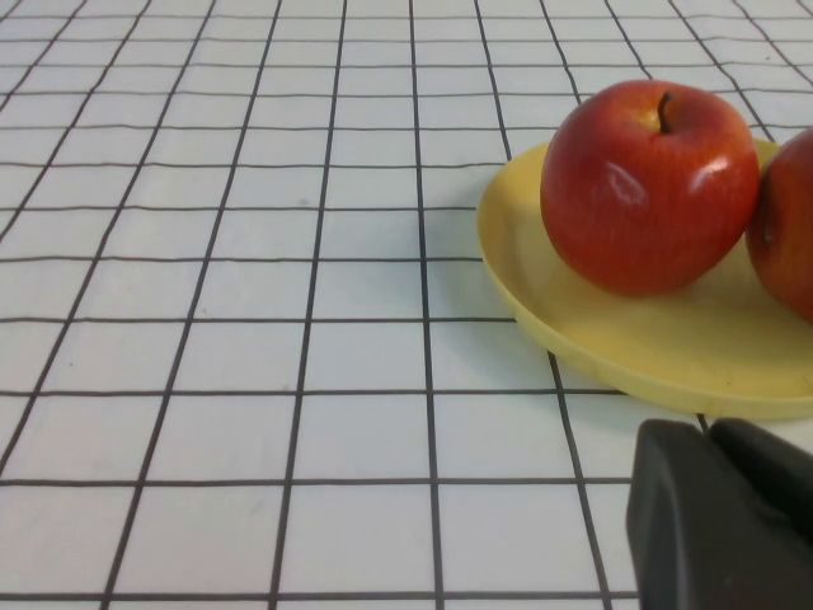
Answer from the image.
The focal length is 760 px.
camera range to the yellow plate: 29.4 cm
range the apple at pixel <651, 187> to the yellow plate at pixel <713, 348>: 7.1 cm
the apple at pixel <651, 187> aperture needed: 7.6 cm
